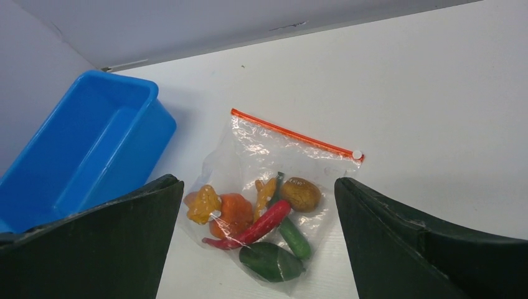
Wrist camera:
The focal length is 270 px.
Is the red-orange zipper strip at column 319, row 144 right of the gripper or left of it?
right

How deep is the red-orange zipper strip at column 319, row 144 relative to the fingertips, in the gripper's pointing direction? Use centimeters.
24.2

